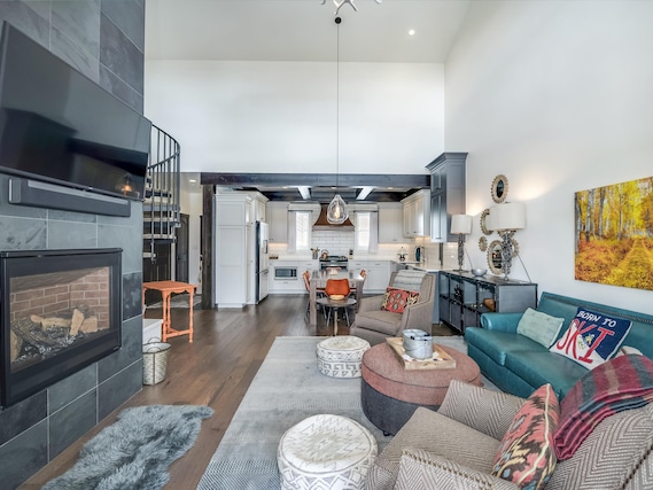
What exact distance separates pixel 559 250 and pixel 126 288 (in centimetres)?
402

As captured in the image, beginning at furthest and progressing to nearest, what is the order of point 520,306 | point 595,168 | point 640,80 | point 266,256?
point 266,256
point 520,306
point 595,168
point 640,80

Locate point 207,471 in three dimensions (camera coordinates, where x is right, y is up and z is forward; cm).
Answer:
(-68, -129, 166)

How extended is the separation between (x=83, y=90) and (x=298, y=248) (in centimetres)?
594

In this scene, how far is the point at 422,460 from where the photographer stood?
34.8 inches

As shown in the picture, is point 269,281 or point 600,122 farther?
point 269,281

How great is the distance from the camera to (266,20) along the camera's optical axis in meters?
4.84

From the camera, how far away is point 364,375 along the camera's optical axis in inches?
80.8

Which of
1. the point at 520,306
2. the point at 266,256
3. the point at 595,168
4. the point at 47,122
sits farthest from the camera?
the point at 266,256

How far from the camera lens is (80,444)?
1925 mm

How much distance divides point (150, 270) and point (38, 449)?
481 cm

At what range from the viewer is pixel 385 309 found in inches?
145

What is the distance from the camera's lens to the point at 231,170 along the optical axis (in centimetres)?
562

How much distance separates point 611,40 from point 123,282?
174 inches

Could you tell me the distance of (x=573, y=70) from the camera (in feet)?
8.73

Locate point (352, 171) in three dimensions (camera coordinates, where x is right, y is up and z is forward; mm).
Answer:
(520, 1434, 5634)

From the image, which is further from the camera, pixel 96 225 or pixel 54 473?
pixel 96 225

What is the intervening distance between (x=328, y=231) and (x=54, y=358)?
6217mm

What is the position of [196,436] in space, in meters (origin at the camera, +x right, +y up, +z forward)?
(-0.87, -1.29, 1.97)

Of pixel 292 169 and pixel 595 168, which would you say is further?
pixel 292 169

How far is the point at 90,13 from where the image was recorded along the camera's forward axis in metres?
2.05

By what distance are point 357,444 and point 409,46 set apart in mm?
6117

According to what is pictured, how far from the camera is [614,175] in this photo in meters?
2.29
